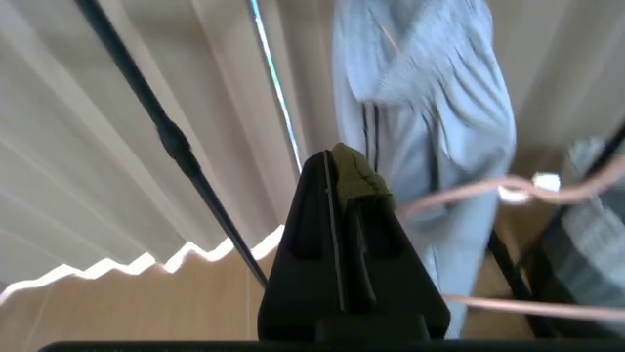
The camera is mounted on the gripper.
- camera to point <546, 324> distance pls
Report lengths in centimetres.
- 96.0 centimeters.
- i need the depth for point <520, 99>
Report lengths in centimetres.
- 81.5 centimeters.
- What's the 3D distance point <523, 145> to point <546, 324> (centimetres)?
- 55.7 centimeters.
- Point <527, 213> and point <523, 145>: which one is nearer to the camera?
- Point <523, 145>.
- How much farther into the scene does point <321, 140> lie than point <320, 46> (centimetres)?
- 20.6 centimeters.
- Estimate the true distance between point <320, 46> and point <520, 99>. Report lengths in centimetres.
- 55.1 centimeters.
